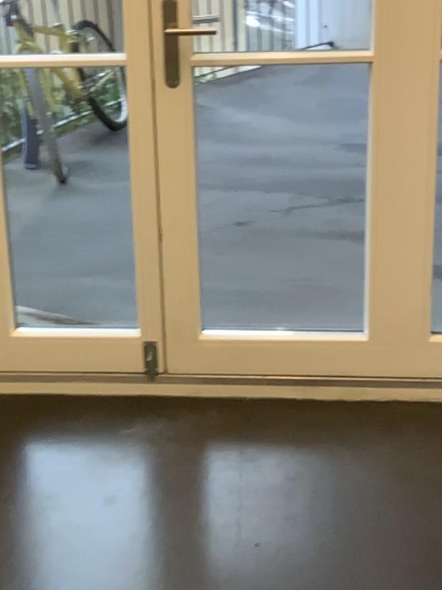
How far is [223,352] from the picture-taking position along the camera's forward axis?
2.92 metres

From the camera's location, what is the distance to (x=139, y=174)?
2.74m

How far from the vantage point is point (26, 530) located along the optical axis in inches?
94.9

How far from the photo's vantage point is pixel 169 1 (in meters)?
2.57

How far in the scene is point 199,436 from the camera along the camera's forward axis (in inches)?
110

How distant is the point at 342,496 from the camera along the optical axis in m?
2.54

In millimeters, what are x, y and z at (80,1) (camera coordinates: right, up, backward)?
(-597, 1248, -4386)

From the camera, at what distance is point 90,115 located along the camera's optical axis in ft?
15.2

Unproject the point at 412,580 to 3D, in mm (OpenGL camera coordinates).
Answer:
(387, -577, -2250)

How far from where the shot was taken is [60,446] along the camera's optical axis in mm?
2763

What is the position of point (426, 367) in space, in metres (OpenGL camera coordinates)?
(0.55, -0.19, -2.91)

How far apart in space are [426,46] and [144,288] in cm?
97

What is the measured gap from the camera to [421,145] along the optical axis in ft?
8.93
